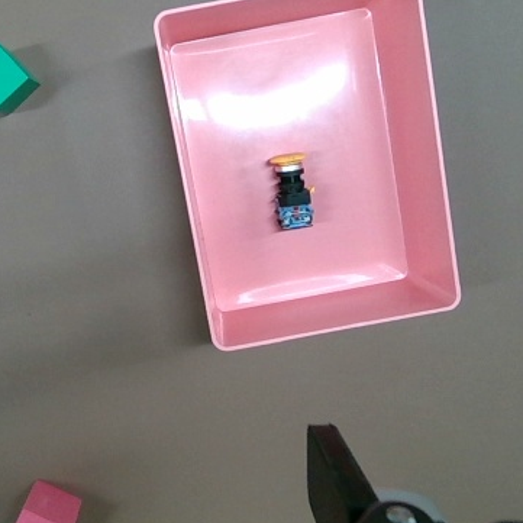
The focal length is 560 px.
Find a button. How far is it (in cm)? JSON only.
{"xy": [293, 191], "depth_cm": 59.3}
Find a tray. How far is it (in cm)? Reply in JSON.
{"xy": [191, 202], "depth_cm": 54.0}
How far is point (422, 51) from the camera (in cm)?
51.9
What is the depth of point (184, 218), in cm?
62.4
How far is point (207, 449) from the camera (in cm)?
66.2
